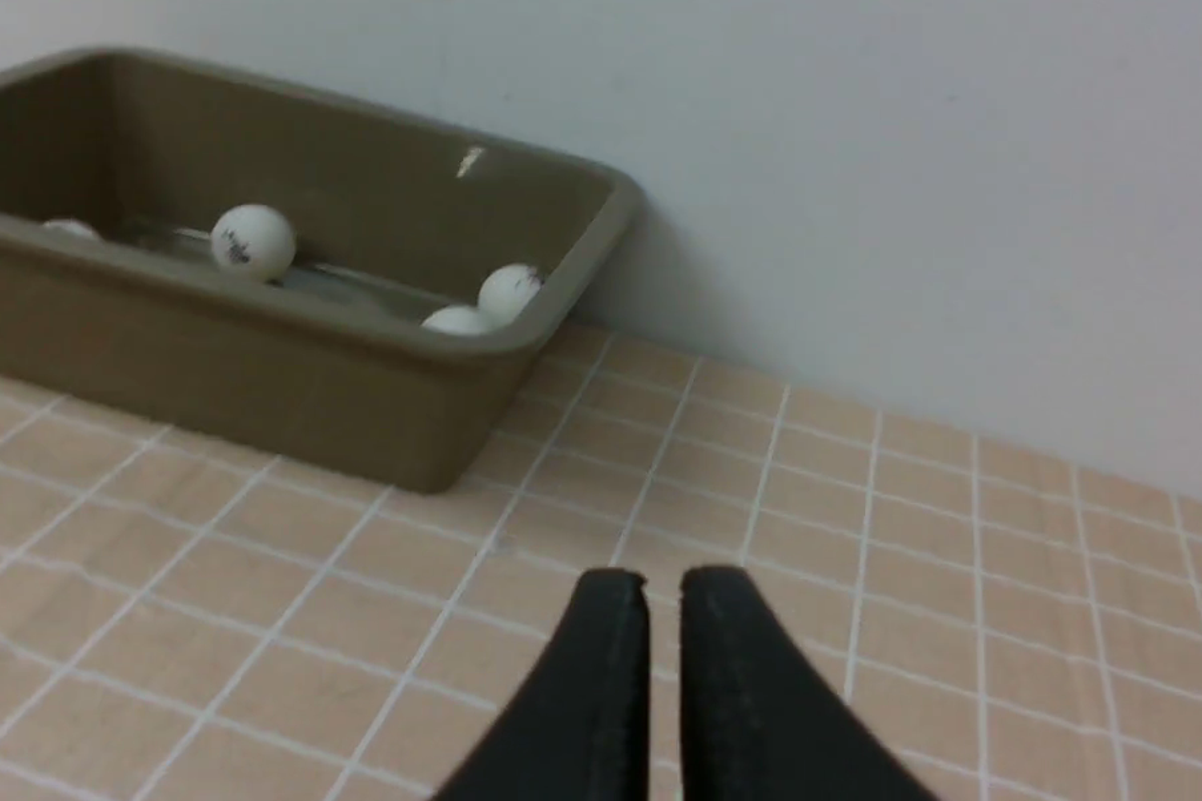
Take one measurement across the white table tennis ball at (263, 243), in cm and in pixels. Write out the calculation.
Physical span ~ 4.1 cm
Opposite edges: (210, 243), (294, 243)
Span in the image = 294 - 210 = 84 px
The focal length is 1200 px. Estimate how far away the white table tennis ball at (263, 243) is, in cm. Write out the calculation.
Depth = focal length * physical span / span in the image = 1200 * 4.1 / 84 = 58.6 cm
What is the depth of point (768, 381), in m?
0.630
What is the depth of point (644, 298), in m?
0.640
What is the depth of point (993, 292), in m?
0.578
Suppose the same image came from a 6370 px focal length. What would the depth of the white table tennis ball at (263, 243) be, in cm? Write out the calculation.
Depth = focal length * physical span / span in the image = 6370 * 4.1 / 84 = 310.9 cm
